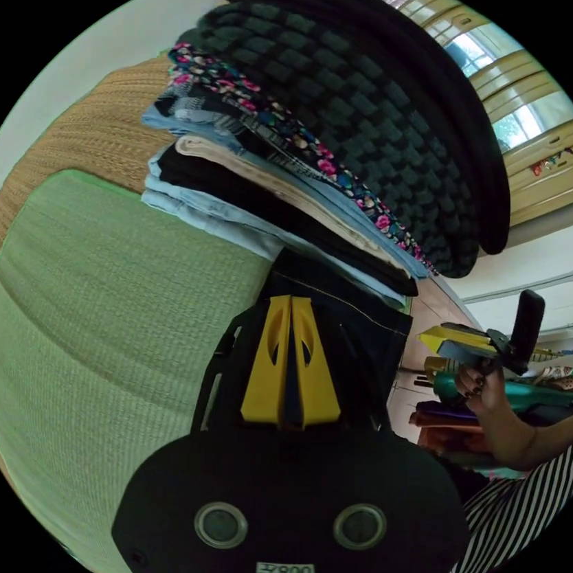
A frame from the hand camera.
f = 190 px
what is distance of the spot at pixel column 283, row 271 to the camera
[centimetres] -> 28.4 centimetres
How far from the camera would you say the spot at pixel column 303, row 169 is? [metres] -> 0.194 metres
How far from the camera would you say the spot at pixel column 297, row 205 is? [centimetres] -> 25.2 centimetres
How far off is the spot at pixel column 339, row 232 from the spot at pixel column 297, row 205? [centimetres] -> 7.1 centimetres
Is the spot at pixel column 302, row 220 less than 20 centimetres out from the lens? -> no
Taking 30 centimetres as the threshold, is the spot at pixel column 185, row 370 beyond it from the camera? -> no
